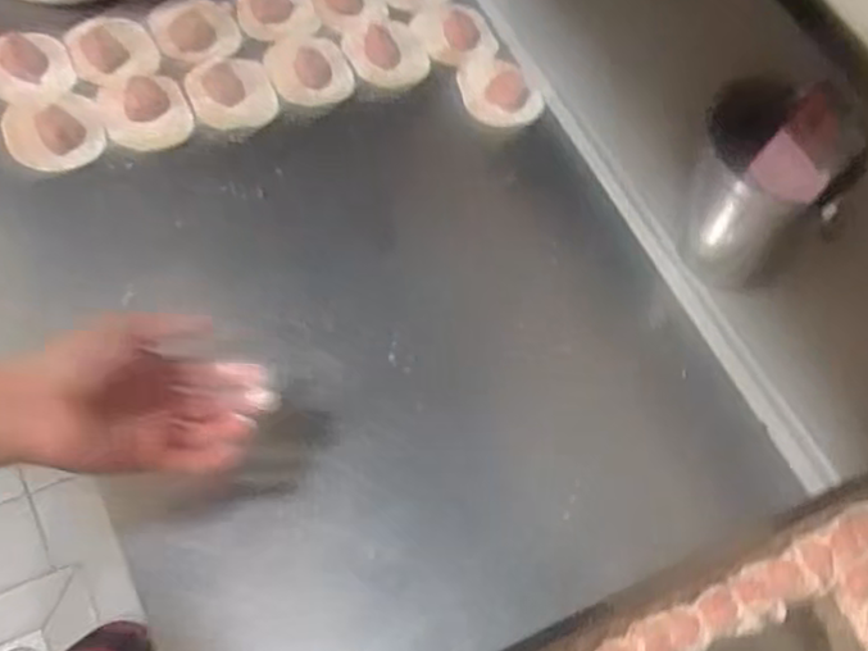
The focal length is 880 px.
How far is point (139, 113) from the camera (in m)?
0.76
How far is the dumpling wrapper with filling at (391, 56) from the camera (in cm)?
84.0
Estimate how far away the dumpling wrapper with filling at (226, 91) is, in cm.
79.3
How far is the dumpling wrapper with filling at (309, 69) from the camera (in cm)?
82.0
